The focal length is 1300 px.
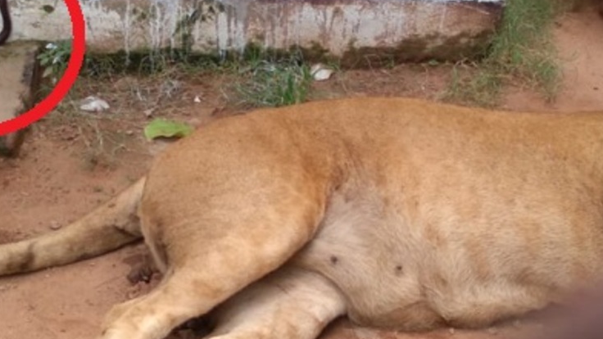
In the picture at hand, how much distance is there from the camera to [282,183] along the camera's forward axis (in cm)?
402

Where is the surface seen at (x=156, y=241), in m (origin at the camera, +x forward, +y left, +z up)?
(4.08, 0.45, -0.23)

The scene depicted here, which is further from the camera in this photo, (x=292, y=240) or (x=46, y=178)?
(x=46, y=178)

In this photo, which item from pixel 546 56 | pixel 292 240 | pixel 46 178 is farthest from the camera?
pixel 546 56

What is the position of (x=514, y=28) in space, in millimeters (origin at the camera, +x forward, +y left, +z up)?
(5843, -956, 636)

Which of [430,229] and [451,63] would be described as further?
[451,63]

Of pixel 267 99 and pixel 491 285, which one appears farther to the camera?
pixel 267 99

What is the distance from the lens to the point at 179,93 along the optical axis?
5.35 metres

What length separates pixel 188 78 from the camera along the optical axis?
541 centimetres

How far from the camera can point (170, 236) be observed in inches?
157

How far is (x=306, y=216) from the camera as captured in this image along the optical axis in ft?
13.2

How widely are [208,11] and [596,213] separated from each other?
6.43 feet

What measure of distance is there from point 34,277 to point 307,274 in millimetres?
900

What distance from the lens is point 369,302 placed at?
413cm

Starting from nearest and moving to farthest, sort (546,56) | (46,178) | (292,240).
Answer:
(292,240) < (46,178) < (546,56)

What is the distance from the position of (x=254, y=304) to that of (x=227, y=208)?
32 cm

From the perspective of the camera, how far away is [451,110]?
4.30 metres

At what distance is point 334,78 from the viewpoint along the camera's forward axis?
548 cm

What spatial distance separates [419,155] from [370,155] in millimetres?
156

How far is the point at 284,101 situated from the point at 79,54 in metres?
0.86

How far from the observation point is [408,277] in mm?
4099

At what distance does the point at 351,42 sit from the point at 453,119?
129cm

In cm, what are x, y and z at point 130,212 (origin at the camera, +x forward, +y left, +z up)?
(431, 57, -14)
